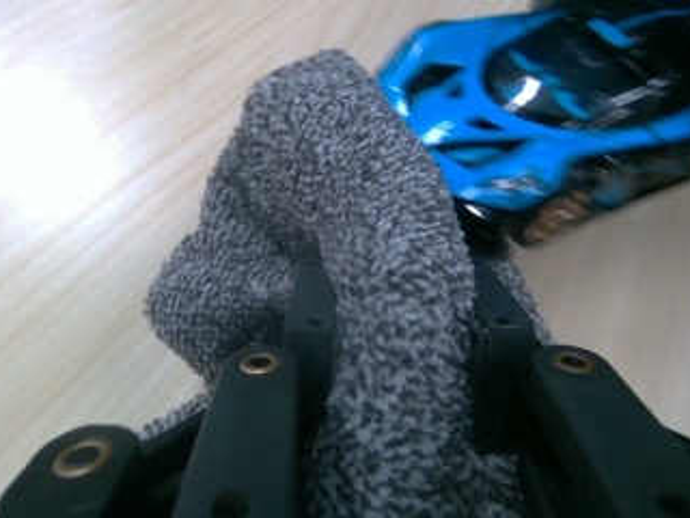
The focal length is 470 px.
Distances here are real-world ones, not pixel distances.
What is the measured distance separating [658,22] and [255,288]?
13.1 centimetres

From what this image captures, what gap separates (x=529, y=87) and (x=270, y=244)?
0.079 metres

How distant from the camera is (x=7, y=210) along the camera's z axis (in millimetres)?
193

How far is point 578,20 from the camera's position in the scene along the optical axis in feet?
0.431

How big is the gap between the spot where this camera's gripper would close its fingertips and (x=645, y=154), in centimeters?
7.2

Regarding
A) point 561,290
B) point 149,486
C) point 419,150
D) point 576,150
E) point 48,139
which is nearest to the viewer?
point 149,486

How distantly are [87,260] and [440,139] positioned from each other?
0.468 feet

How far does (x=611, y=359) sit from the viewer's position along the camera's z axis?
0.166m

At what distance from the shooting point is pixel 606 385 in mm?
64

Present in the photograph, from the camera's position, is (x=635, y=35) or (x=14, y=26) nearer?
(x=635, y=35)

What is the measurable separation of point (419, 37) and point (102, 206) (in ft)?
0.474

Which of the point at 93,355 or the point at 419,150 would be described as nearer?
the point at 419,150

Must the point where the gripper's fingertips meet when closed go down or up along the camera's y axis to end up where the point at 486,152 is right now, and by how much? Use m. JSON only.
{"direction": "up", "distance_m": 0.033}

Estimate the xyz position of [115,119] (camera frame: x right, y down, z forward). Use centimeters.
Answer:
(-11.2, -6.8, 22.8)

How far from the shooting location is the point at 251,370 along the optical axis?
0.069 meters

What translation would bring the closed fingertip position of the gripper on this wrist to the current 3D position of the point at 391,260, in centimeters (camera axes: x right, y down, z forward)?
(-0.2, -0.7, -3.8)

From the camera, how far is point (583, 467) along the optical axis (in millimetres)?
52

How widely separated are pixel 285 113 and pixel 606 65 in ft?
0.287

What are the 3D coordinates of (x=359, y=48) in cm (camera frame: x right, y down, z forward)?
(0.8, -12.3, 27.4)

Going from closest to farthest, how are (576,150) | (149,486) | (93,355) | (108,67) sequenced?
(149,486), (576,150), (93,355), (108,67)

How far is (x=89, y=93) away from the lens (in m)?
0.239

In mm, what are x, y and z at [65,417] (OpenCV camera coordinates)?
(-88, 50, 146)

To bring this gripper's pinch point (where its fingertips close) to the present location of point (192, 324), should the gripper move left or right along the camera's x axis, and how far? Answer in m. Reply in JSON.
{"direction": "left", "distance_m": 0.044}

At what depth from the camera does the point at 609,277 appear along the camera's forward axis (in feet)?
0.615

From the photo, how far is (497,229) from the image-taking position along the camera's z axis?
98 mm

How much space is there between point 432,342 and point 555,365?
0.019 metres
